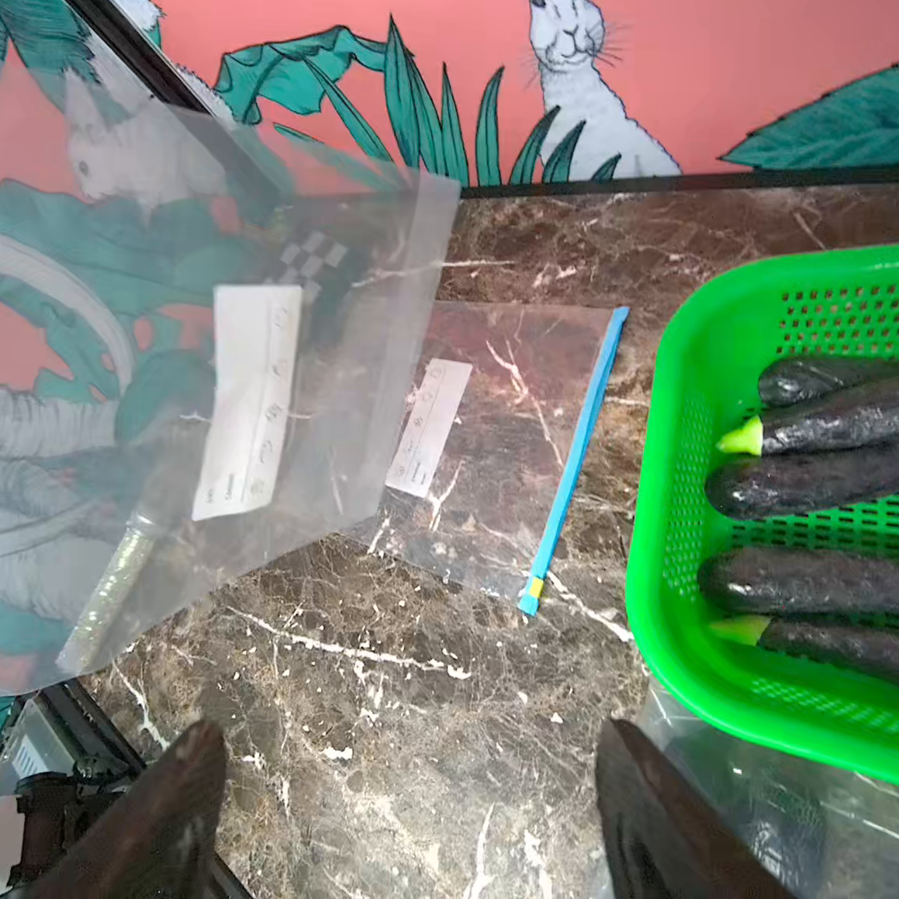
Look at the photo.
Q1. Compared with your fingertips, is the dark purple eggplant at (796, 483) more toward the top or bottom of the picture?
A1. top

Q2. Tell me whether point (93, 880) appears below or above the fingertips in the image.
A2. below

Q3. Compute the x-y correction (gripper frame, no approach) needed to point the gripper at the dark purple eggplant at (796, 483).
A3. right 245mm, then down 78mm

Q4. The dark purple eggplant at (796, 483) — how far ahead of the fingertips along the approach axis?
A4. 225mm

